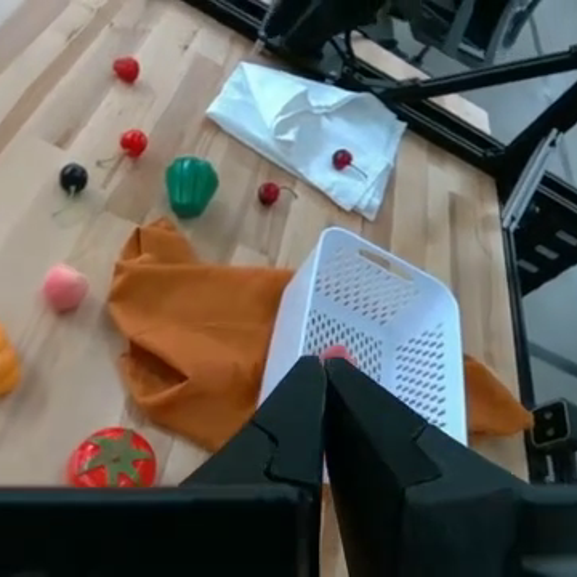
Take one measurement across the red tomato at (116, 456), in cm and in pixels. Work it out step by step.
True size ≈ 5.0 cm
Endpoints: (71, 456), (154, 456)
Apparent size = 154 - 71 = 83 px
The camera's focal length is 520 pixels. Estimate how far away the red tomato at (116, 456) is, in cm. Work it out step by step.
Depth = focal length × true size / apparent size = 520 × 5.0 / 83 = 31.3 cm
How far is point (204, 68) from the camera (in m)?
0.630
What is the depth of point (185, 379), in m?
0.389
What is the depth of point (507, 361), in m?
0.609
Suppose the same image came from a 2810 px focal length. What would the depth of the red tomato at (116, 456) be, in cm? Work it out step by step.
Depth = focal length × true size / apparent size = 2810 × 5.0 / 83 = 169.3 cm
